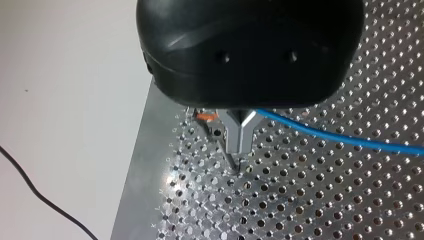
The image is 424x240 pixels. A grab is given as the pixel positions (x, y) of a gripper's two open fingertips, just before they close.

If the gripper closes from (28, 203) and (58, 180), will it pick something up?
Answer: Yes

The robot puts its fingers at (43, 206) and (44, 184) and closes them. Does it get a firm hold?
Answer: No

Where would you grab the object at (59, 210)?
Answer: [[35, 203], [53, 187]]

